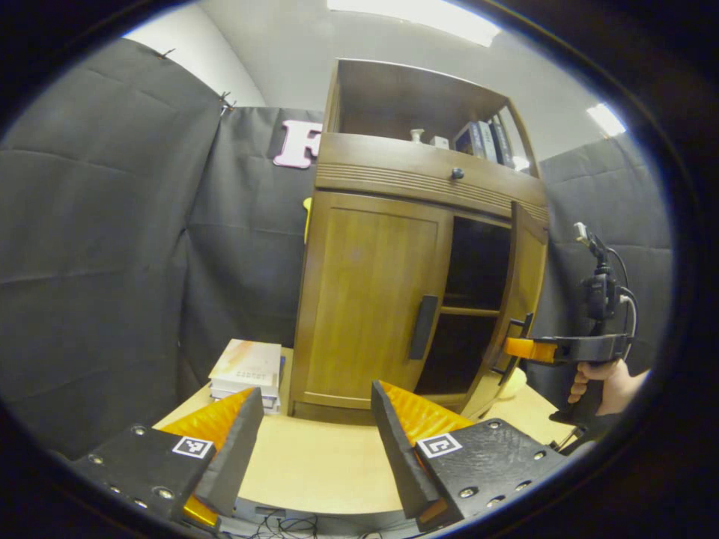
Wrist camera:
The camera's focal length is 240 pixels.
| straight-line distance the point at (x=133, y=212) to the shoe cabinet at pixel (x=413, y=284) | 35.5 in |
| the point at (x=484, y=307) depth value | 22.4 in |
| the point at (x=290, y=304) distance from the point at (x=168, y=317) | 20.7 in |
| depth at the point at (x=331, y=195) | 18.0 in |
